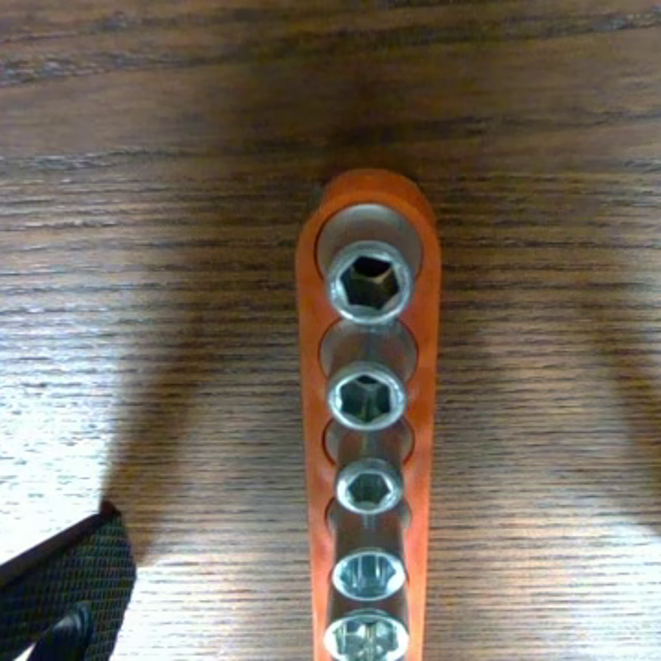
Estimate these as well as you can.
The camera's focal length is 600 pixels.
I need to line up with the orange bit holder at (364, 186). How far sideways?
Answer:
left by 0.5 centimetres
